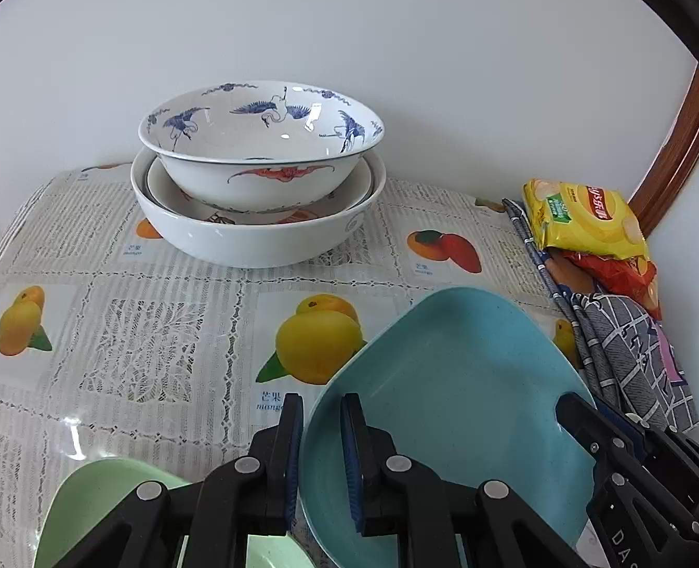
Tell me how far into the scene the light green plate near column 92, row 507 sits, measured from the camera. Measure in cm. 9.0 cm
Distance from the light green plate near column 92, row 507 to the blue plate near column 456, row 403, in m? 0.194 m
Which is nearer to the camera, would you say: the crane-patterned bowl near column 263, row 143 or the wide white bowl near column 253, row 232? the wide white bowl
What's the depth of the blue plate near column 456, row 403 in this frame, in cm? 14.0 cm
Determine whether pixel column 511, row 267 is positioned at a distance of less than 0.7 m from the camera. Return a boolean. true
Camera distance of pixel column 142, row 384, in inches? 6.1 in
